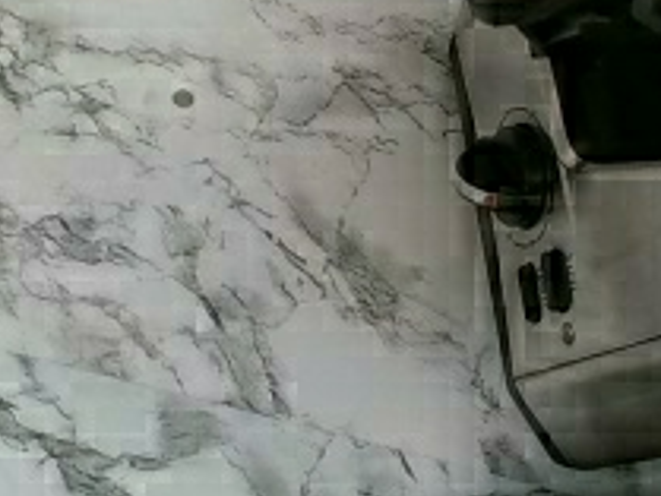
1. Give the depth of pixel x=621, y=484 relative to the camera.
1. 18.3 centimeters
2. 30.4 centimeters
2
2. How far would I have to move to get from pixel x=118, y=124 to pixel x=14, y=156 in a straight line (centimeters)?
3.0 centimeters
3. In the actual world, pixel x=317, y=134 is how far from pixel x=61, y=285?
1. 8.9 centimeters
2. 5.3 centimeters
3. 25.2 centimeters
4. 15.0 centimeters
1
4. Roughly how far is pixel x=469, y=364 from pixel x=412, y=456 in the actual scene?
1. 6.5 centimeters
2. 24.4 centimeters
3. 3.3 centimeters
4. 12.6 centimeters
3
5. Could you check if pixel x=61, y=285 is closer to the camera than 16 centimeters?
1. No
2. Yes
1
